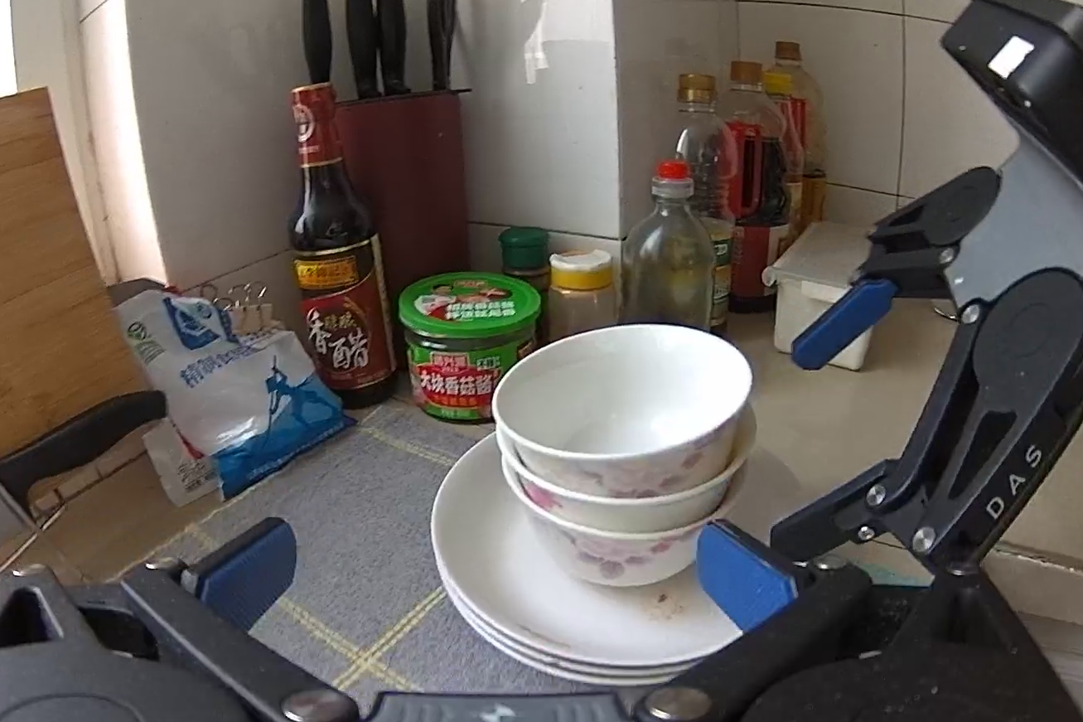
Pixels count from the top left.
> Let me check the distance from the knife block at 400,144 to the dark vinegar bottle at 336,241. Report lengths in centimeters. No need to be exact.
about 10 centimeters
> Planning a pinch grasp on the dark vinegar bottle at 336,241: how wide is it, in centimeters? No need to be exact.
about 6 centimeters
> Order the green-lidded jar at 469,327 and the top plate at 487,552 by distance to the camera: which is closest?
the top plate
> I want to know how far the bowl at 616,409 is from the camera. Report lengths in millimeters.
about 295 millimeters
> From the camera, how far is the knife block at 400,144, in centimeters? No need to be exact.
about 45 centimeters
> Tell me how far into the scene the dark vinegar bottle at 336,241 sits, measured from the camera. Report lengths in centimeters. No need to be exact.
about 42 centimeters
